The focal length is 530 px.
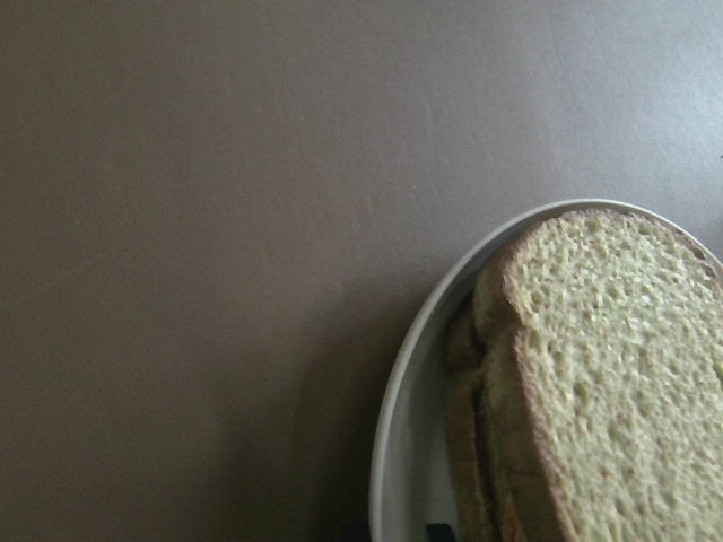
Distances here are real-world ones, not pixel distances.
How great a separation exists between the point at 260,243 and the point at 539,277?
0.09 m

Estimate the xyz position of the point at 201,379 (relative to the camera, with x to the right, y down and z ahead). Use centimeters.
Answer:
(-4.7, 3.1, 15.4)

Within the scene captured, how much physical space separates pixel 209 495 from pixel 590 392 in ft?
0.37

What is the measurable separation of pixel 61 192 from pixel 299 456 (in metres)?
0.10

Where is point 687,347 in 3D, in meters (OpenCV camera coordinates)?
(0.105, 0.024, 0.170)

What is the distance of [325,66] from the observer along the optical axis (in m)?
0.19

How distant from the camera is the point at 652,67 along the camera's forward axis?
0.27 meters

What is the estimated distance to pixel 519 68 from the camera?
0.750 feet

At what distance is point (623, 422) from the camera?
0.15 m

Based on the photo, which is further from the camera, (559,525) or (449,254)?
(449,254)

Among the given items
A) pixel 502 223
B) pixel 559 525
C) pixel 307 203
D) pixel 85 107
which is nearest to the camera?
pixel 559 525

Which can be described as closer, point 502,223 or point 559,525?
point 559,525

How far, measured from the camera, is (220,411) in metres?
0.15

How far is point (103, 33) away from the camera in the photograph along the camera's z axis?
0.16 metres

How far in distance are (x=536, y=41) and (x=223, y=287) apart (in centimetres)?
17.9

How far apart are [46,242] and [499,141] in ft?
0.55

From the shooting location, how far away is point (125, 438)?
144mm

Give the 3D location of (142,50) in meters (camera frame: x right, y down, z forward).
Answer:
(-0.068, -0.069, 0.163)

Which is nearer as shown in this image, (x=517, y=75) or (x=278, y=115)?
(x=278, y=115)

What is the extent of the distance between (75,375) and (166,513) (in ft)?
0.15

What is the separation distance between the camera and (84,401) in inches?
5.55

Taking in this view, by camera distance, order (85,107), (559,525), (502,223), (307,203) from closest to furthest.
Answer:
1. (559,525)
2. (85,107)
3. (307,203)
4. (502,223)

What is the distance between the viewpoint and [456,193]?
204 millimetres
